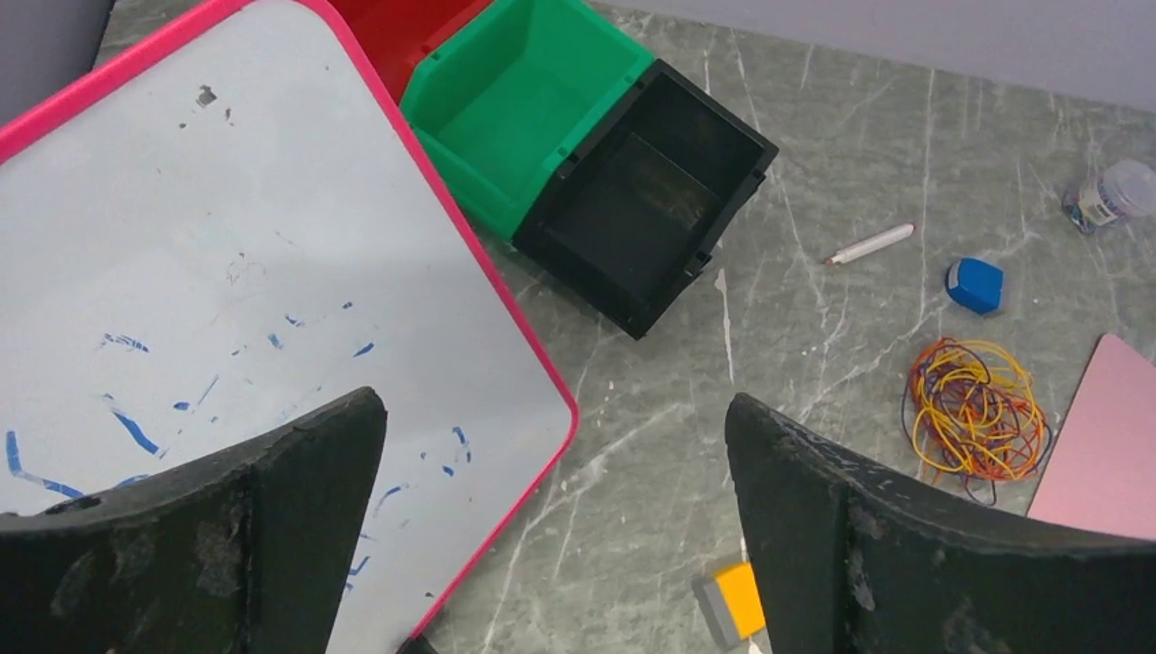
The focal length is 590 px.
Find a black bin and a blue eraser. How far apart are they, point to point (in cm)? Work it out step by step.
Black bin: at (644, 196), depth ≈ 50.8 cm
Blue eraser: at (974, 275), depth ≈ 53.9 cm
Offset in the image plane ≈ 31.6 cm
Depth offset = 53.9 − 50.8 = 3.1 cm
Total distance = √(offset in the image plane² + depth offset²) = √(31.6² + 3.1²) = 31.8 cm
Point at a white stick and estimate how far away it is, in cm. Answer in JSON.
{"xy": [885, 239], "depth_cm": 54.5}
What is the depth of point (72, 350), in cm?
17.9
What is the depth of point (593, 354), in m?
0.456
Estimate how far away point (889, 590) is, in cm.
7.1
